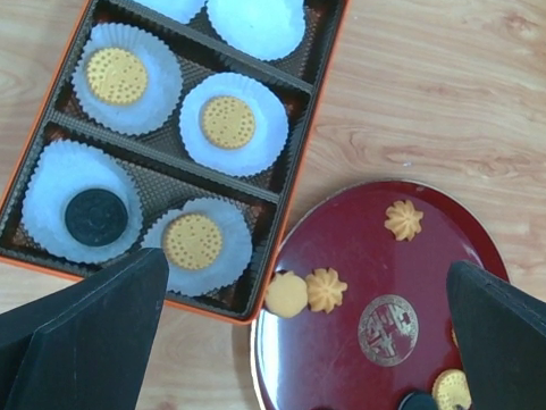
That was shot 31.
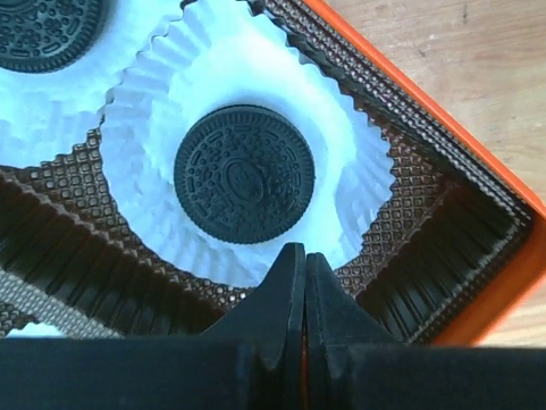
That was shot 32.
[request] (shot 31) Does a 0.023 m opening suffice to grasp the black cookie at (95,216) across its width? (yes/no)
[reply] No.
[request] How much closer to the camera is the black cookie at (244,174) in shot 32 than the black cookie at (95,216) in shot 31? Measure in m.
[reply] 0.223 m.
